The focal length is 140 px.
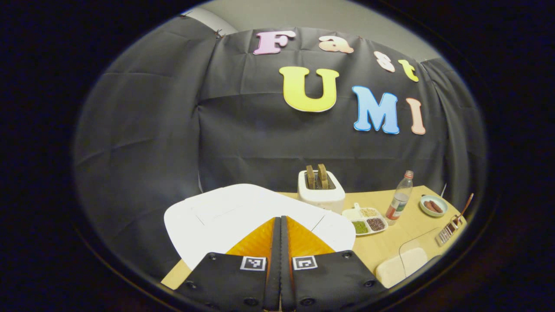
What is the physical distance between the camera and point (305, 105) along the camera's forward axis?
2.245 feet

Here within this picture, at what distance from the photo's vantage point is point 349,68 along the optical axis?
1.961 feet

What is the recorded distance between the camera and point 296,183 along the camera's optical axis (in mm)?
791

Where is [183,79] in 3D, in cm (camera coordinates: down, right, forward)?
(-54.8, -58.9, 56.0)

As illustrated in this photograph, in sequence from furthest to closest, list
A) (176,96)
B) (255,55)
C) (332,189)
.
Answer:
(255,55) > (176,96) > (332,189)

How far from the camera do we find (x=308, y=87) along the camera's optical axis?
26.59 inches

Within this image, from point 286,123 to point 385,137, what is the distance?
619mm

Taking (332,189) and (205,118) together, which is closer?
(332,189)

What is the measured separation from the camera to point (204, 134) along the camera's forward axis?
2.531 ft

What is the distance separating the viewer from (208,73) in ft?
2.313

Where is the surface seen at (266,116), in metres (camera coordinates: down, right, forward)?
(-0.256, -0.072, 0.721)

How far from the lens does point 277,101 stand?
0.693m

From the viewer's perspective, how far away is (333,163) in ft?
2.423

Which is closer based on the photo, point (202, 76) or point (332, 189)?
point (332, 189)

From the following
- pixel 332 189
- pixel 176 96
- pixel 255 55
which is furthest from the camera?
pixel 255 55

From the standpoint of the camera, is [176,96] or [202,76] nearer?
[176,96]

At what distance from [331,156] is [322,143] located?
0.097 meters

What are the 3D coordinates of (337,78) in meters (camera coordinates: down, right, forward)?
(-0.530, 0.341, 0.630)

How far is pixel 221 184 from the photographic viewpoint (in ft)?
2.726

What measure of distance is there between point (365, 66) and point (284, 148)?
82.6cm

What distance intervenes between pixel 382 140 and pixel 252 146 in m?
0.784

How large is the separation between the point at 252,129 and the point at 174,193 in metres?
0.627

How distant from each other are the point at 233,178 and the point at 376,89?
1109mm
